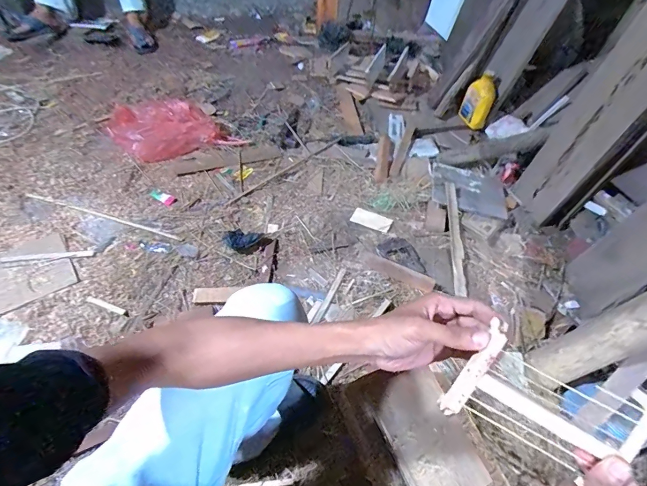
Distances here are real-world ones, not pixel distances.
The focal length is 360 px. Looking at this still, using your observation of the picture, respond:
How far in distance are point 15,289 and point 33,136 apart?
0.54m

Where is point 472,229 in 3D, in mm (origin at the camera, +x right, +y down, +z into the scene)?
(441, -40, 1059)

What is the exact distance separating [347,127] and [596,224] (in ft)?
2.87

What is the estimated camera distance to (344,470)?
693 mm

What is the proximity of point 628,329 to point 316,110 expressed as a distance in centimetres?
118.3

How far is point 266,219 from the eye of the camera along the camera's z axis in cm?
108.2

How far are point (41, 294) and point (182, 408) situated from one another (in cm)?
71.4

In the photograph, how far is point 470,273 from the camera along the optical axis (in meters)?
1.00

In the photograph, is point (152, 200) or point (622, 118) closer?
point (622, 118)

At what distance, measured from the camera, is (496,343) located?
0.972ft

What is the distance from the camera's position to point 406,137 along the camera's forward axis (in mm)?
1294

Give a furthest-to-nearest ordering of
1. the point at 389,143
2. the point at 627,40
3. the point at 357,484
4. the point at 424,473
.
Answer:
the point at 389,143, the point at 627,40, the point at 357,484, the point at 424,473

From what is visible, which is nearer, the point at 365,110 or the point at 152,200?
the point at 152,200

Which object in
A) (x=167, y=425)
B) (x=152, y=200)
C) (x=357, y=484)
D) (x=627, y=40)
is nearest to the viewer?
(x=167, y=425)

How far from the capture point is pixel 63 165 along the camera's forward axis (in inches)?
43.21

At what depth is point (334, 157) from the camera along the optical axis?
126.8 centimetres

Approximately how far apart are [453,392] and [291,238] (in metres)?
0.79

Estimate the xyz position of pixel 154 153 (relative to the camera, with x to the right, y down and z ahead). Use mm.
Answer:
(-545, -290, 1154)

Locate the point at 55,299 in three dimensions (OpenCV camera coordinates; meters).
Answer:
(-0.659, 0.139, 0.876)

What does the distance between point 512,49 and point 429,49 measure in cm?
59.9

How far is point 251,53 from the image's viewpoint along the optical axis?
1.64 m

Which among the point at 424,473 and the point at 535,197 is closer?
the point at 424,473

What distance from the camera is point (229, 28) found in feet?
6.25
